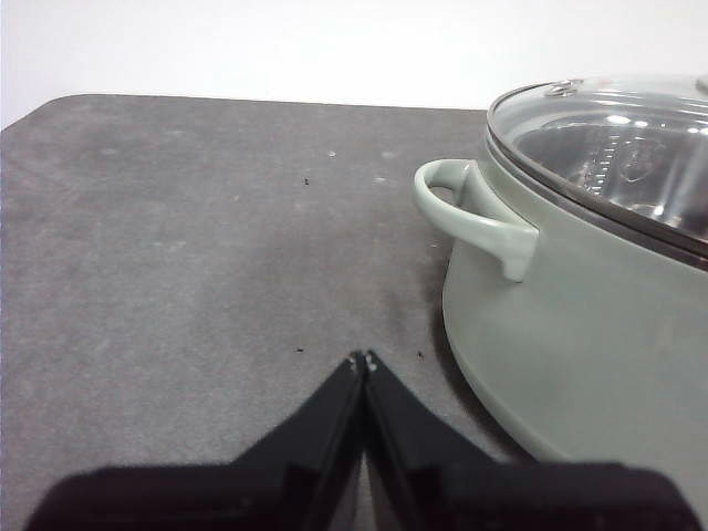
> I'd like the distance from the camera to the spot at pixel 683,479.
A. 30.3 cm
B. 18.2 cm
B
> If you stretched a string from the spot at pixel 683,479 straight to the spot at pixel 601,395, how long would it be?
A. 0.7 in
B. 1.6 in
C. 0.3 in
B
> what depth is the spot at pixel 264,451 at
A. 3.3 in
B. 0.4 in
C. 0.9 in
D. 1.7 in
A
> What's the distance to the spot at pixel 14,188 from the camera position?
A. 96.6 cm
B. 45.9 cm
B
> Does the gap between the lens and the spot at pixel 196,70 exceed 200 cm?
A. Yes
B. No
B
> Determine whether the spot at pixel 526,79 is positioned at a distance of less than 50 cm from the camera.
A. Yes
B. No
B
